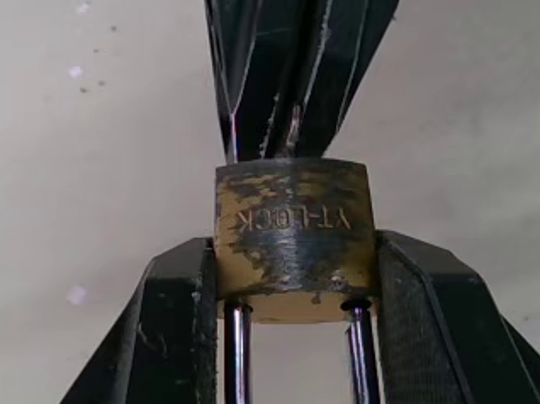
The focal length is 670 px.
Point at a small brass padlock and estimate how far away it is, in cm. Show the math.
Location: (294, 235)
Edge pixels: (290, 158), (299, 322)
Size in the image = sqrt((299 - 290)^2 + (322 - 158)^2) = 164 px
Real size: about 2.5 cm
Distance = focal length * real size / size in the image = 670 * 2.5 / 164 = 10.2 cm
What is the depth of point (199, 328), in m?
0.074
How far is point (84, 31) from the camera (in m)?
0.244
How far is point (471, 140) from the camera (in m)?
0.169
